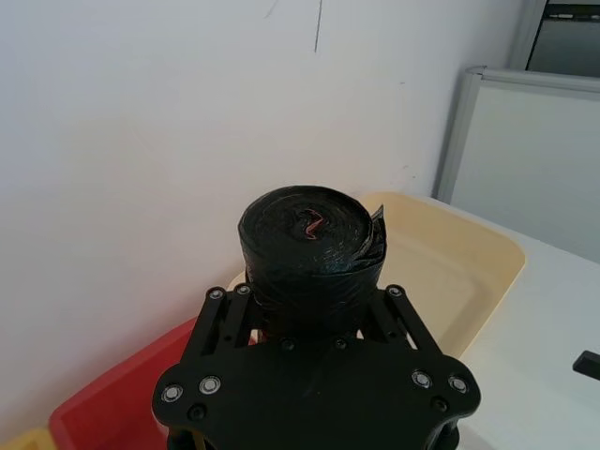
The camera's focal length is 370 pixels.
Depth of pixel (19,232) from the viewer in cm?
29.3 centimeters
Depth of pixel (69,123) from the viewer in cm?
28.7 centimeters
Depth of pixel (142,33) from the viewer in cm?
29.7 centimeters
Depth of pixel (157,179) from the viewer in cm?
36.1 centimeters
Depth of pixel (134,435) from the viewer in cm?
37.7 centimeters
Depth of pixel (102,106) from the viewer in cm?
29.9 centimeters
